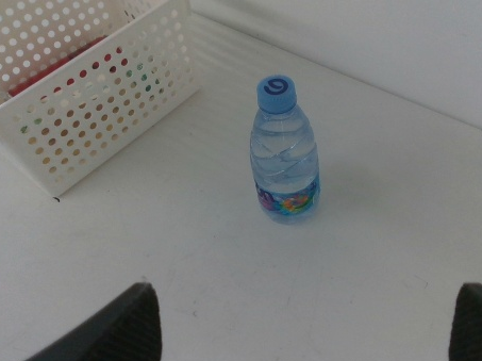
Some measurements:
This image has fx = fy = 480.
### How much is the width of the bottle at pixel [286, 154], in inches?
Approximately 2.3 inches.

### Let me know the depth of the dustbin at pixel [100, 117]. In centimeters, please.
Roughly 52.7 centimeters from the viewpoint.

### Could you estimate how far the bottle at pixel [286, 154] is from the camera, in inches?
Close to 16.4 inches.

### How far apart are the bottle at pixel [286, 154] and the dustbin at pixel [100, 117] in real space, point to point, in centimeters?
Close to 23.4 centimeters.

